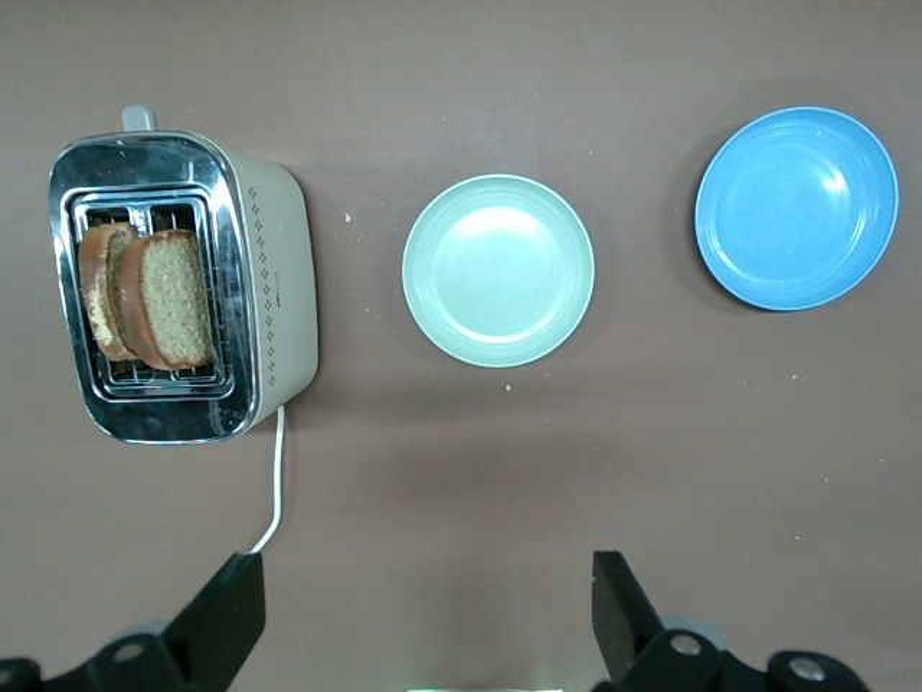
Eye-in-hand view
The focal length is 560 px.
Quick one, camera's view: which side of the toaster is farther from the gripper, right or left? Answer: Left.
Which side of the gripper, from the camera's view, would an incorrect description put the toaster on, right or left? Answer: Right.
